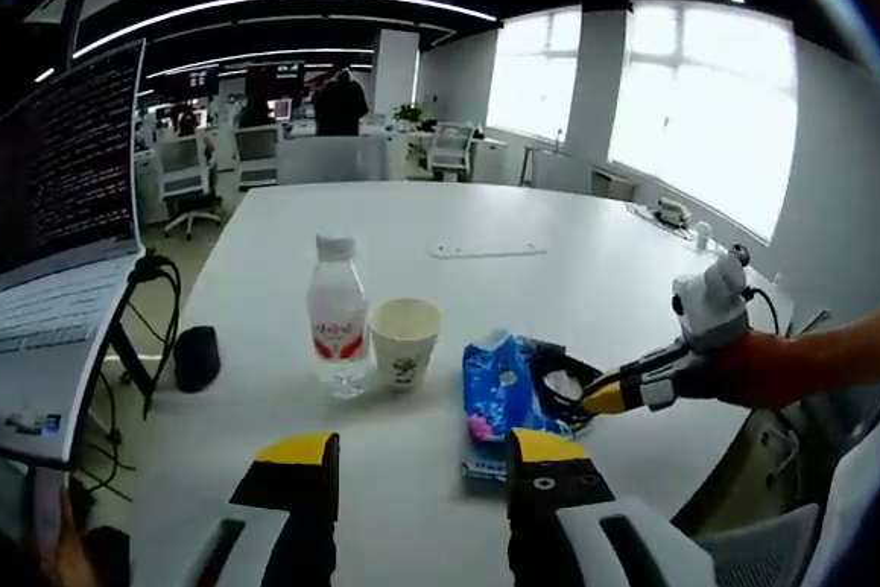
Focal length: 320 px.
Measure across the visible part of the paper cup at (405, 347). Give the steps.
Real size ~ 9.5 cm
Edge pixels: (405, 298), (405, 388)
Apparent size = 388 - 298 = 90 px
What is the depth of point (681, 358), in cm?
21.7
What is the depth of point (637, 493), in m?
0.225
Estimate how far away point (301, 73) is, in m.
2.580
